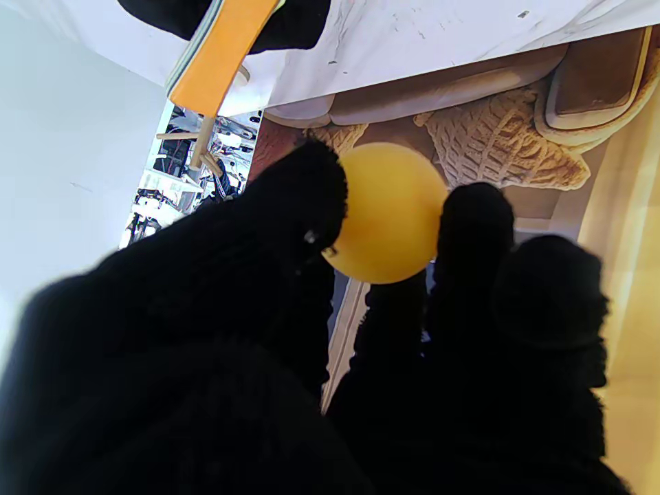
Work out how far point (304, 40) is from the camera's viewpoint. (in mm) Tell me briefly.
Measured from the camera, point (304, 40) is 201 mm away.
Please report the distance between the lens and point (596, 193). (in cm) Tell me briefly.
The z-distance from the camera to point (596, 193) is 41.5 cm.
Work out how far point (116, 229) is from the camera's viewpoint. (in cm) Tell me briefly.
Along the camera's viewing axis, point (116, 229) is 115.1 cm out.
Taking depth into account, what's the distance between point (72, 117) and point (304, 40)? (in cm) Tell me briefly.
Measured point to point, point (72, 117) and point (304, 40) are 105.6 cm apart.
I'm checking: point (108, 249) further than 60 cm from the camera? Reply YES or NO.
YES
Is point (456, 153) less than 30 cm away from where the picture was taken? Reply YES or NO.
NO
